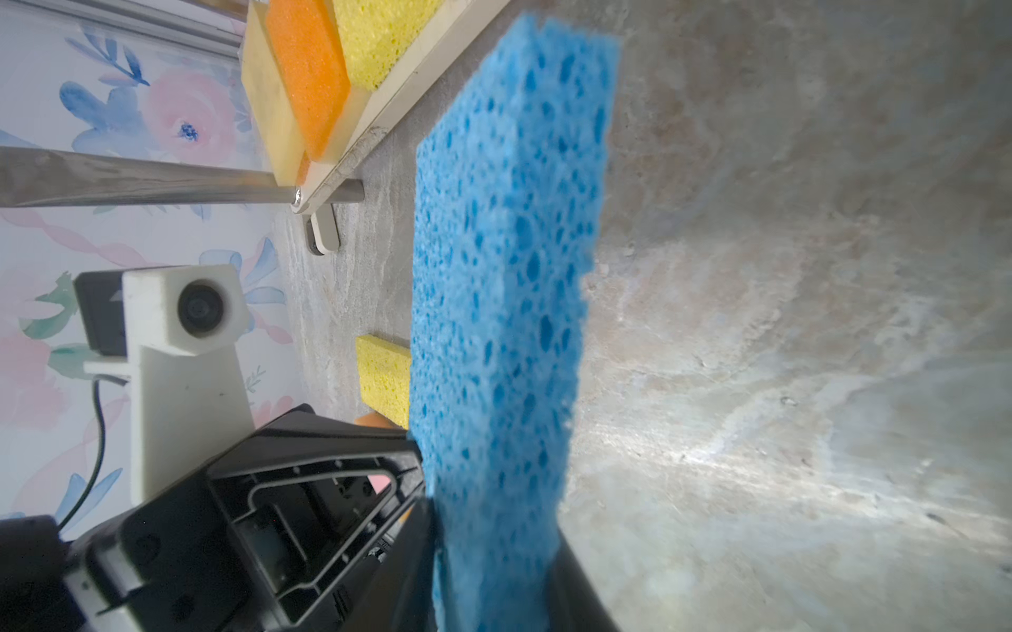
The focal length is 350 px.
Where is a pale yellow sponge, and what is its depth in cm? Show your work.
Location: (385, 361)
Edge pixels: (380, 413), (384, 340)
Apparent span = √((384 − 380)² + (413 − 340)²) = 73 px
Physical span ≈ 8.0 cm
Distance from the camera = focal length × physical span / apparent span = 350 × 8.0 / 73 = 38.4 cm
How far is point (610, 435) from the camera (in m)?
0.21
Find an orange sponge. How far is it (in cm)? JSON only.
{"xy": [300, 22], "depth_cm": 22.4}
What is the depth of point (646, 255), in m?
0.18
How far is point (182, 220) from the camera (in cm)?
57.7
